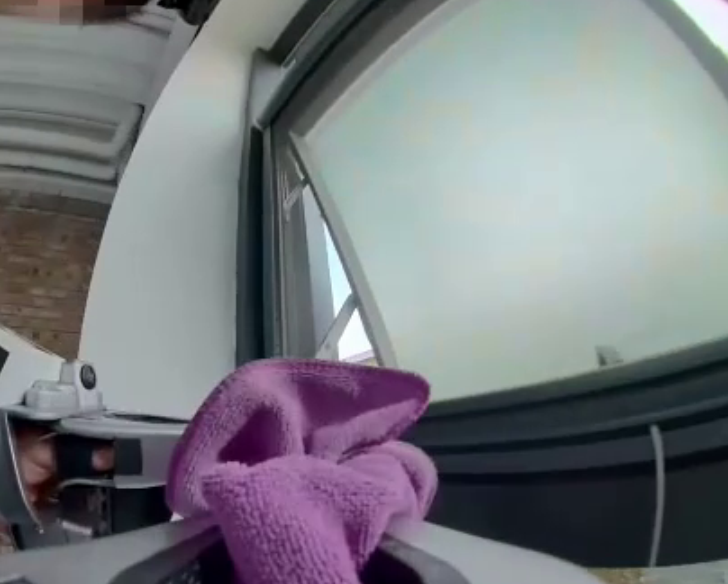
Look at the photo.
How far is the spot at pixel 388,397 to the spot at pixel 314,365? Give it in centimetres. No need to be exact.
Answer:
3 cm
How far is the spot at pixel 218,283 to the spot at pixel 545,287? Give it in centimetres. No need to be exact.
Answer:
53 cm
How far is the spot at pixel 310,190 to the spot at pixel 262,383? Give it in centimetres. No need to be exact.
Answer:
63 cm
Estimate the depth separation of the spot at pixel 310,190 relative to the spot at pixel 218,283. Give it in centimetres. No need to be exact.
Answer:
18 cm
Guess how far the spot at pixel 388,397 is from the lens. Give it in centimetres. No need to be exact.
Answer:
10 cm
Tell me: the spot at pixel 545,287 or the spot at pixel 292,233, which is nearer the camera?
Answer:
The spot at pixel 545,287
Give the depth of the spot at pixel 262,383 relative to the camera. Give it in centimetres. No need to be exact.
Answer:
8 cm
